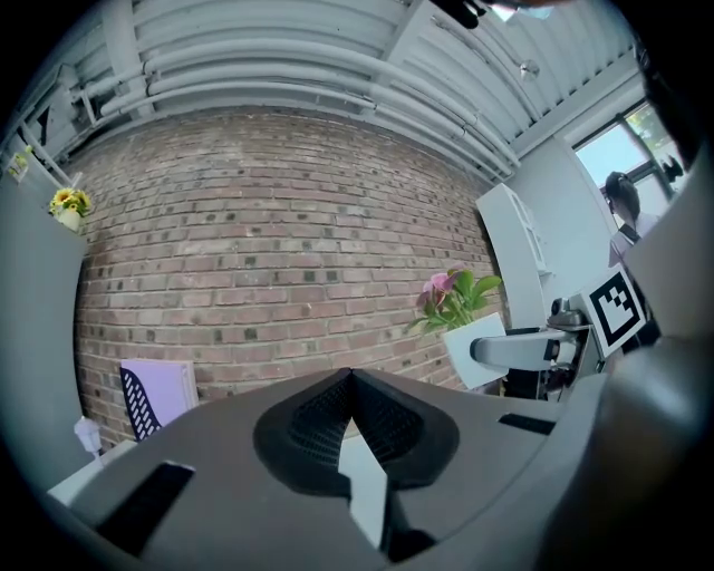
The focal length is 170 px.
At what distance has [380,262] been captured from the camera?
0.69 meters

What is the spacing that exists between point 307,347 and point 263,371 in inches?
6.14

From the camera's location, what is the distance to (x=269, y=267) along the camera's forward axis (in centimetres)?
52.5

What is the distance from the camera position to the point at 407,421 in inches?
2.18

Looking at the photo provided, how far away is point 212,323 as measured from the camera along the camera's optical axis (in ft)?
1.37

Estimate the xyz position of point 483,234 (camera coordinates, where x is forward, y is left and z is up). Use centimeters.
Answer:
(113.3, -102.5, 40.4)

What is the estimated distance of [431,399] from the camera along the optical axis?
0.197 ft

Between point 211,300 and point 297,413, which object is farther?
point 211,300

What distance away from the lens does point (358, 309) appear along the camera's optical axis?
23.76 inches

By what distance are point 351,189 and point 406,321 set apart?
655 millimetres

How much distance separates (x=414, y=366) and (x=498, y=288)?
96.1 centimetres

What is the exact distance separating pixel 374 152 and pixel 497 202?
952 millimetres

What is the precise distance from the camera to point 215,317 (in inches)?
16.79

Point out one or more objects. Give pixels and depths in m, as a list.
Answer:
- flowers [453, 296]: 0.182 m

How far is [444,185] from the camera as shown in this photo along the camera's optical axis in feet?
3.59

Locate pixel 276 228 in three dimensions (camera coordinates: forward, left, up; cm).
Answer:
(56.4, 29.1, 20.8)

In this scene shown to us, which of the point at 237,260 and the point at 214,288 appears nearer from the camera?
the point at 214,288
